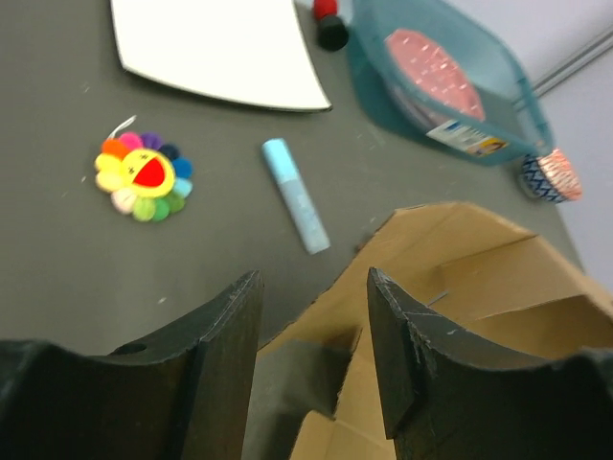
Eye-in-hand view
Operator: In a left-right mirrored copy of this photo, which side shows the rainbow-petalled flower toy, left or right?
Robot: right
Operator: With respect to the rainbow-petalled flower toy, does a rightward slide of the gripper in the camera image move it away from it or toward it?
Robot: away from it
